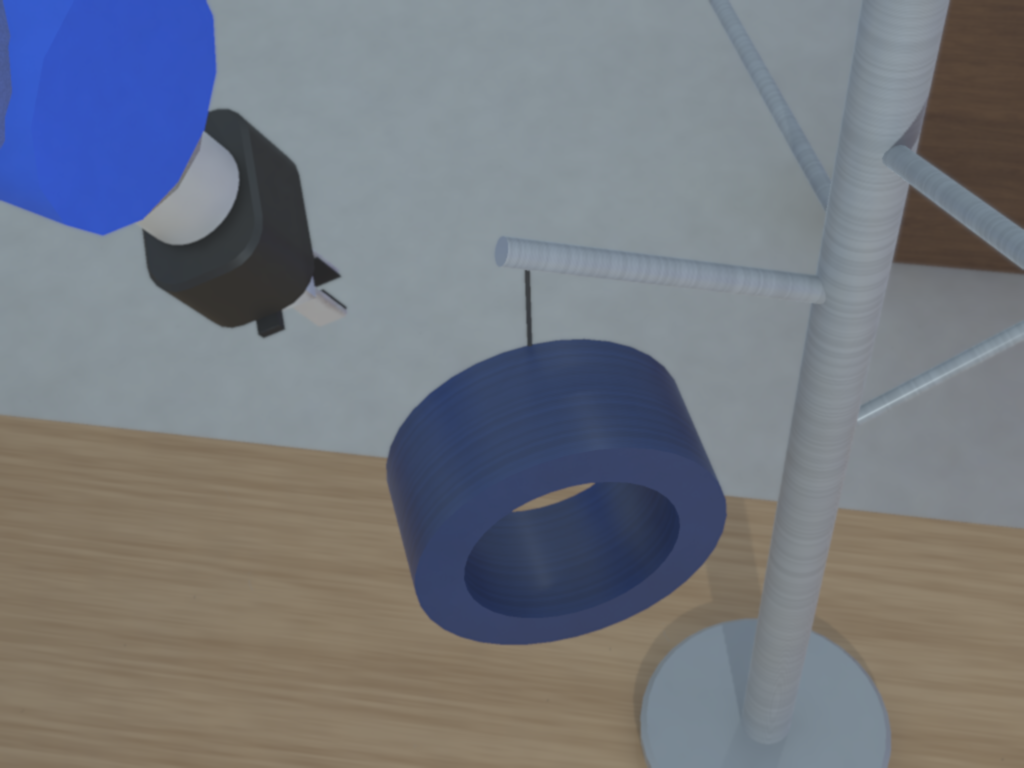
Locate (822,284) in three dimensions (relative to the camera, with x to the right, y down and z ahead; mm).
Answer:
(105, -34, 525)

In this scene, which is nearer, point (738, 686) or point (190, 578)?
point (738, 686)

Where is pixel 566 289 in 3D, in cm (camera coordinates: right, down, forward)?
(7.9, -13.7, 224.1)

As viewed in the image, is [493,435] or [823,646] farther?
[823,646]

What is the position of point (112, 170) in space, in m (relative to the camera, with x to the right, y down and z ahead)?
(-0.145, -0.078, 0.564)

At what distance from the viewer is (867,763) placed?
75.6 cm

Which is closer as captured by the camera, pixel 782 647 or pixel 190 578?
pixel 782 647

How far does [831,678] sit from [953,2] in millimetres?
1333

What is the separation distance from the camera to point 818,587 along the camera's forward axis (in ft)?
2.18

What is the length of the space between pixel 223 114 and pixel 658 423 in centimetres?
29.0

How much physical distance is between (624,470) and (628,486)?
0.07m

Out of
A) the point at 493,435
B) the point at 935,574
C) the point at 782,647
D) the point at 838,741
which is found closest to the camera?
the point at 493,435

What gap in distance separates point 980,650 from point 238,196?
0.45 metres

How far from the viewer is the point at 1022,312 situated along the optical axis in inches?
85.98

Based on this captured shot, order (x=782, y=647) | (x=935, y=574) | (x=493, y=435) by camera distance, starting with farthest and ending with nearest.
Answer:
(x=935, y=574)
(x=782, y=647)
(x=493, y=435)

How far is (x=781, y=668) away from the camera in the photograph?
0.71m

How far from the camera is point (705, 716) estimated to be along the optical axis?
775mm

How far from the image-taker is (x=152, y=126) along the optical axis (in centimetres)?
57.7

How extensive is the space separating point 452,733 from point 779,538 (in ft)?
0.77

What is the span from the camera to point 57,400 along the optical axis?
213.5 cm

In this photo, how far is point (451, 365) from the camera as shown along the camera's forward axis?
2154 mm

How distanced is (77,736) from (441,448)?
0.39m

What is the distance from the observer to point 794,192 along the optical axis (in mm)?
2358
